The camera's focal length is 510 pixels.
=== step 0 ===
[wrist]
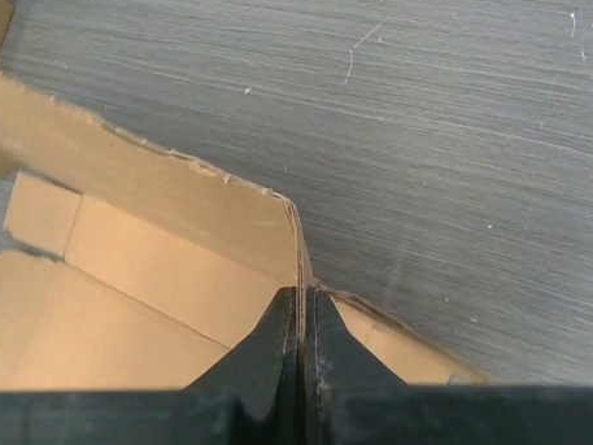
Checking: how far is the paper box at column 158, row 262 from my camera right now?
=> 0.393 m.
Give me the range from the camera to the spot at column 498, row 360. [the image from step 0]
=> 0.321 m.
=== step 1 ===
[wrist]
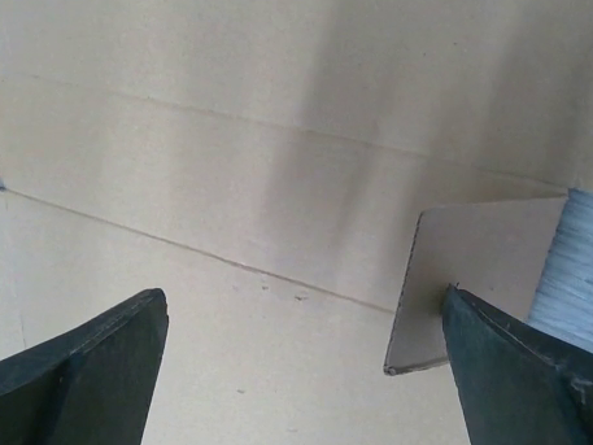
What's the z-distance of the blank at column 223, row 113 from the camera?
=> 0.198 m.
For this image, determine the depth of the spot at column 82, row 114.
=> 0.229 m.
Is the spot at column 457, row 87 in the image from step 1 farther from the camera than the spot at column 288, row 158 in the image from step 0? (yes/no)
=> No.
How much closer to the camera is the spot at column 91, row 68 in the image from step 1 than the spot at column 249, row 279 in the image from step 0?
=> 0.153 m.
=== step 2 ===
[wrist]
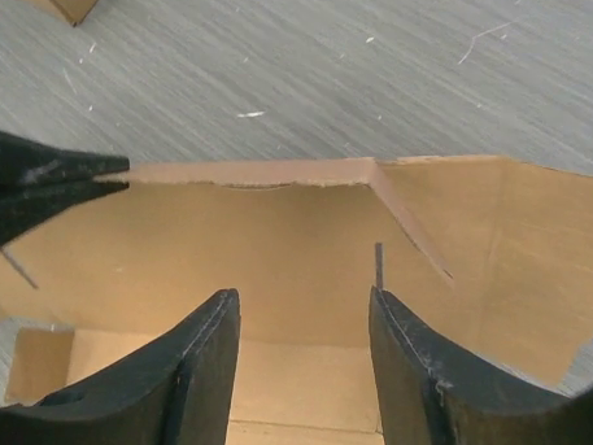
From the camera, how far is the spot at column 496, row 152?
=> 0.399 m.
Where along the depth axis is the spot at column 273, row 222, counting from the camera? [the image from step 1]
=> 0.204 m.
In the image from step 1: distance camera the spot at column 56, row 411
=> 0.086 m.
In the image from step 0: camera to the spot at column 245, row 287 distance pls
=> 0.371 m.
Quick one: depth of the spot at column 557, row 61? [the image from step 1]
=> 0.147 m.
